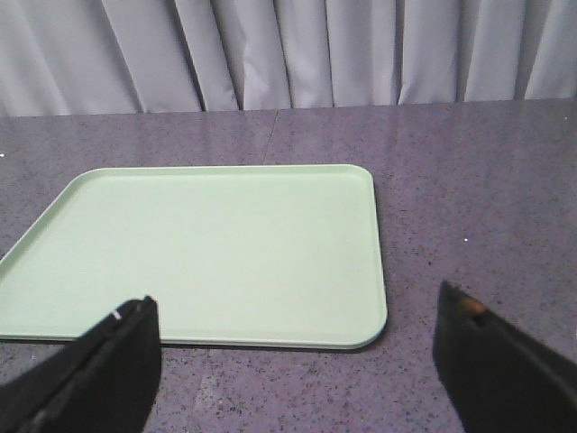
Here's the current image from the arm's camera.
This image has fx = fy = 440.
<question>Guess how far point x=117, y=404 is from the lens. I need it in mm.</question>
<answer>92 mm.</answer>
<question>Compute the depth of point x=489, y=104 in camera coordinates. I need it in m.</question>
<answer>0.684 m.</answer>
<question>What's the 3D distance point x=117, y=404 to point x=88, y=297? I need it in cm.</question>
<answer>35.4 cm.</answer>
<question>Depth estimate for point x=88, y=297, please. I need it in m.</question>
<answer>0.412 m.</answer>
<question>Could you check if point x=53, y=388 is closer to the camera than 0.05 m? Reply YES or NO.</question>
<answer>NO.</answer>
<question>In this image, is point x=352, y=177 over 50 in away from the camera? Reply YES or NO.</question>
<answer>NO.</answer>
